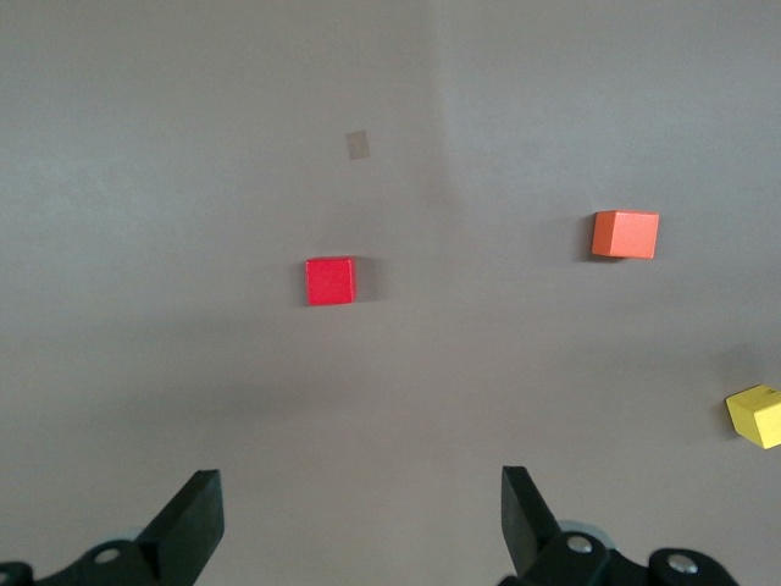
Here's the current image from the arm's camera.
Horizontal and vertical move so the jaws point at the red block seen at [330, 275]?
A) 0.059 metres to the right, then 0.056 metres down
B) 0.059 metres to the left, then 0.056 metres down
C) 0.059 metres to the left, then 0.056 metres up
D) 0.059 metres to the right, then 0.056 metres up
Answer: C) 0.059 metres to the left, then 0.056 metres up
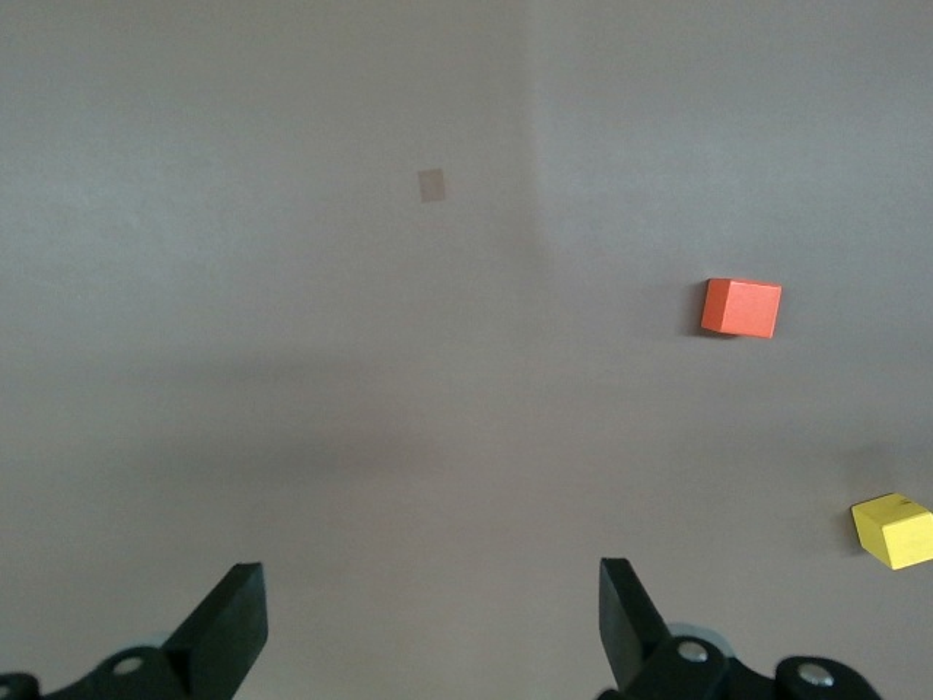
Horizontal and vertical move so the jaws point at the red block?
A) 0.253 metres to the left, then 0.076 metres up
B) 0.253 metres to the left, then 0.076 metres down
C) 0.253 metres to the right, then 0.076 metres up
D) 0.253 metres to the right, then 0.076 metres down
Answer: C) 0.253 metres to the right, then 0.076 metres up
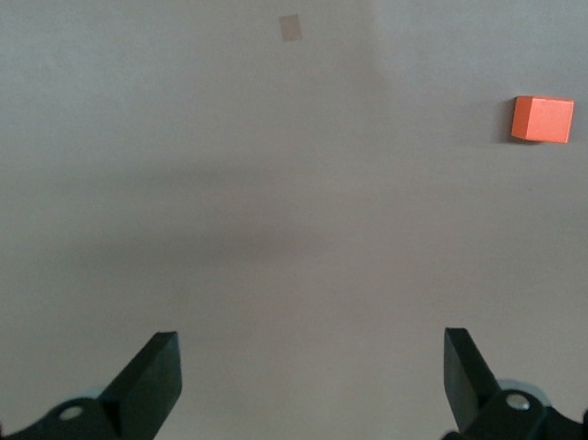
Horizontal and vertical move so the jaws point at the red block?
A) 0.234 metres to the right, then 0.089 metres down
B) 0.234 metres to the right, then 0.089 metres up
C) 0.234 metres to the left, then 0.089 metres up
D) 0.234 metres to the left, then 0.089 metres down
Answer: B) 0.234 metres to the right, then 0.089 metres up
